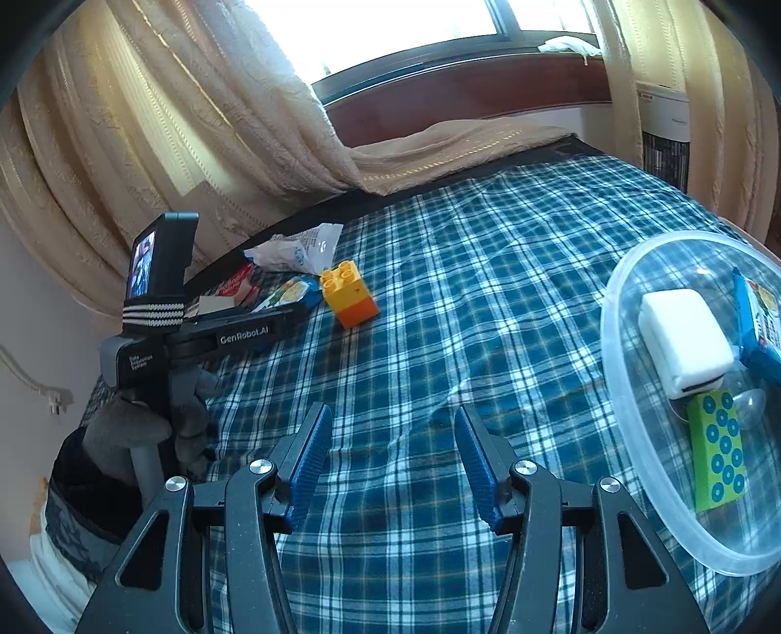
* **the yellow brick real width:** 31 mm
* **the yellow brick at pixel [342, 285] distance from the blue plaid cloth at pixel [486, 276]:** 110 mm
